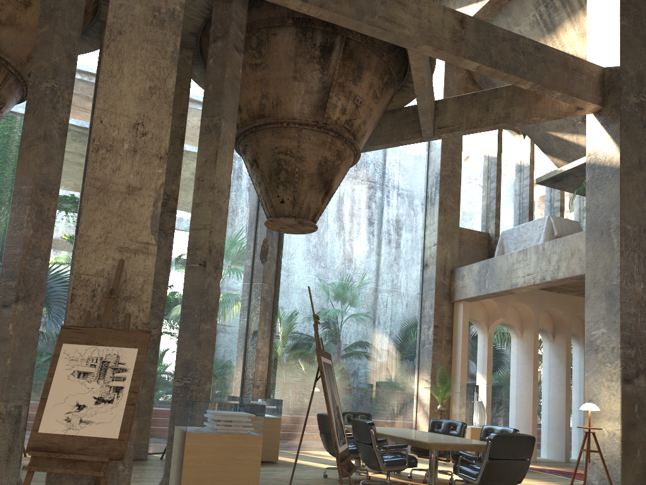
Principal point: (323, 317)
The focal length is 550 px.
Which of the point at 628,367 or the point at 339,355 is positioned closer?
the point at 628,367

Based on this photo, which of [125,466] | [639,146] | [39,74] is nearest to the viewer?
[125,466]

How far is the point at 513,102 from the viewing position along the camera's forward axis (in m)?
8.97

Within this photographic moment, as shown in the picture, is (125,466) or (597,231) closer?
(125,466)

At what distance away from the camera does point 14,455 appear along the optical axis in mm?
5552

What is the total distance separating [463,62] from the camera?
7.47 metres

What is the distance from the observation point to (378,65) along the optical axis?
796cm

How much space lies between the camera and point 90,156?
4621 mm

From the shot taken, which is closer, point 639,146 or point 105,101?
point 105,101

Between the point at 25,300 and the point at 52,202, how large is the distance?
3.62 feet

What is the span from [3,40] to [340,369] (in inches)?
1728

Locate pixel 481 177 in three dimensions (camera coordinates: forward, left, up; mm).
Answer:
(58826, -16768, 14816)

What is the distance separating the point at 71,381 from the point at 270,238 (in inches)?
289

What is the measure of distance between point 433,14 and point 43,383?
36.0 meters

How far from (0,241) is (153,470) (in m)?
33.9

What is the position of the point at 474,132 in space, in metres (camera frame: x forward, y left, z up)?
(9.36, -2.55, 3.13)

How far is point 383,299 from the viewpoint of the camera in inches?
2172

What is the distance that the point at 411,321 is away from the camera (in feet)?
174

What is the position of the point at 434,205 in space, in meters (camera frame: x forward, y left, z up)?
(12.41, -2.49, 2.50)

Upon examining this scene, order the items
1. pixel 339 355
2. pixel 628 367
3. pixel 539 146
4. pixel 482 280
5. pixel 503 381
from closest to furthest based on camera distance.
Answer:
pixel 628 367, pixel 482 280, pixel 539 146, pixel 339 355, pixel 503 381

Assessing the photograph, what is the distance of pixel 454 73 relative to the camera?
12.8 metres

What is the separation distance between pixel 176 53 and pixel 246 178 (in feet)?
145

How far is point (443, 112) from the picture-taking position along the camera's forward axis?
956 cm
